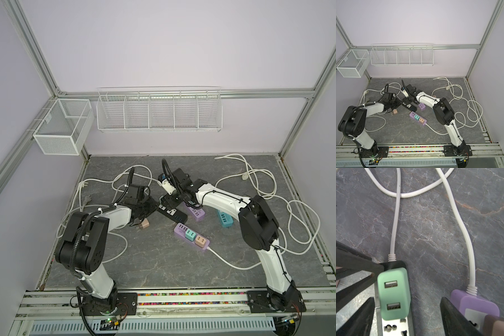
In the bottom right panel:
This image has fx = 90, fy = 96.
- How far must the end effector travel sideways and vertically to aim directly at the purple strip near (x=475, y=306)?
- Right 8.9 centimetres / down 2.9 centimetres.
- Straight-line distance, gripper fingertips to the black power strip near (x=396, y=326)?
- Roughly 5.7 centimetres.
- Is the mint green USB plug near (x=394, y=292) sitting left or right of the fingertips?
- Left.
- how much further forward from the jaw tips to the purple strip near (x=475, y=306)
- Roughly 1.5 centimetres.
